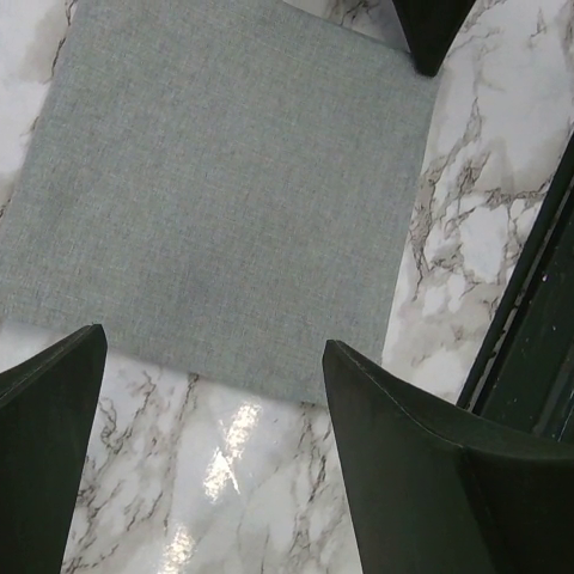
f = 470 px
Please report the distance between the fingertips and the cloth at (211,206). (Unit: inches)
7

